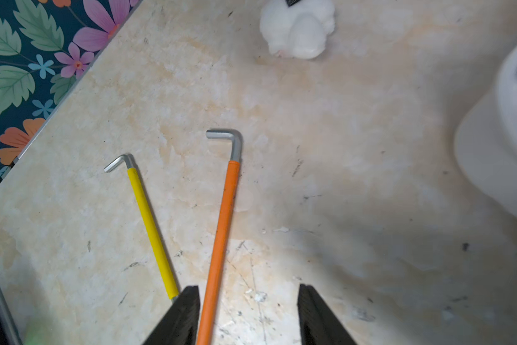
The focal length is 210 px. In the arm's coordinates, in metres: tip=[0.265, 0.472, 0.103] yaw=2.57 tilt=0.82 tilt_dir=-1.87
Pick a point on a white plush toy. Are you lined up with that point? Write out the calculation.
White plush toy: pixel (296, 27)
Going straight down, the gripper lands at: (266, 279)
Offset right in the picture: about 0.038 m
Offset up in the picture: about 0.197 m
Picture right, in the arm's axes = (cos(yaw), sin(yaw)) = (cos(2.57), sin(2.57)) = (-0.841, 0.541)
Picture up, in the arm's axes = (-sin(yaw), cos(yaw)) = (-0.541, -0.841)
Move = offset right * picture right + offset up * picture up = 0.038 * (-0.841, 0.541) + 0.197 * (-0.541, -0.841) = (-0.139, -0.145) m
Goal = tip + move = (0.265, 0.472) + (-0.139, -0.145) = (0.126, 0.327) m
Length of the move = sqrt((-0.139)^2 + (-0.145)^2) = 0.201 m
Lined up (within 0.02 m)? 0.201 >= 0.02, so no
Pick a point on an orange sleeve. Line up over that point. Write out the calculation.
Orange sleeve: pixel (220, 241)
Going straight down, the gripper lands at: (266, 279)
Offset right in the picture: about -0.039 m
Offset up in the picture: about 0.027 m
Picture right, in the arm's axes = (cos(yaw), sin(yaw)) = (cos(2.57), sin(2.57)) = (-0.841, 0.541)
Picture up, in the arm's axes = (-sin(yaw), cos(yaw)) = (-0.541, -0.841)
Move = offset right * picture right + offset up * picture up = -0.039 * (-0.841, 0.541) + 0.027 * (-0.541, -0.841) = (0.018, -0.044) m
Goal = tip + move = (0.265, 0.472) + (0.018, -0.044) = (0.283, 0.428) m
Length of the move = sqrt(0.018^2 + (-0.044)^2) = 0.048 m
Lined up to begin with (within 0.02 m)? 0.048 >= 0.02, so no
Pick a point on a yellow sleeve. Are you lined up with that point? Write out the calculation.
Yellow sleeve: pixel (151, 228)
Going straight down, the gripper lands at: (266, 279)
Offset right in the picture: about -0.112 m
Offset up in the picture: about 0.039 m
Picture right, in the arm's axes = (cos(yaw), sin(yaw)) = (cos(2.57), sin(2.57)) = (-0.841, 0.541)
Picture up, in the arm's axes = (-sin(yaw), cos(yaw)) = (-0.541, -0.841)
Move = offset right * picture right + offset up * picture up = -0.112 * (-0.841, 0.541) + 0.039 * (-0.541, -0.841) = (0.073, -0.093) m
Goal = tip + move = (0.265, 0.472) + (0.073, -0.093) = (0.338, 0.379) m
Length of the move = sqrt(0.073^2 + (-0.093)^2) = 0.118 m
Lined up (within 0.02 m)? 0.118 >= 0.02, so no
